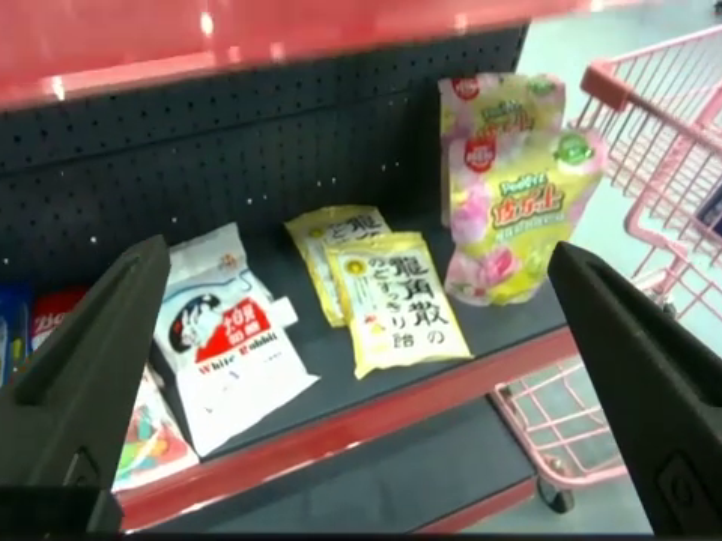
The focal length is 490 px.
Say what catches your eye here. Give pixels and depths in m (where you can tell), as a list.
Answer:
- cart [688,90]
- green-pink pouch [506,196]: 0.527 m

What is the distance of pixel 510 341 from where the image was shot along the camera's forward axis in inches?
22.80

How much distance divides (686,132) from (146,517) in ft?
2.088

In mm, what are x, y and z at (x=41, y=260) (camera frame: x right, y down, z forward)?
(-371, -11, 546)

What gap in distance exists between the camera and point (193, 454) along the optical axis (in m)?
0.453

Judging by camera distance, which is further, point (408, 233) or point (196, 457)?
point (408, 233)

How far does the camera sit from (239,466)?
1.538ft

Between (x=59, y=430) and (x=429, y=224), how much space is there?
2.079ft

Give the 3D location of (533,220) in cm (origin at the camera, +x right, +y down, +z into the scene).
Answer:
(18.5, -5.4, 55.3)

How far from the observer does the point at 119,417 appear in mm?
92

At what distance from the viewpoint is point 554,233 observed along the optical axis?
57.1 cm

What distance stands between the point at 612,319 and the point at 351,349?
0.453m

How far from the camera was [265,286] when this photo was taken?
23.65 inches

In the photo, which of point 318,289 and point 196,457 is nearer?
point 196,457

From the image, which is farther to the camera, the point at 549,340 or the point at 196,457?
the point at 549,340

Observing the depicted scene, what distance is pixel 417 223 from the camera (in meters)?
0.685

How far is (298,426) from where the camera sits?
488 millimetres

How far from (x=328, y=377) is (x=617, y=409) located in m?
0.437
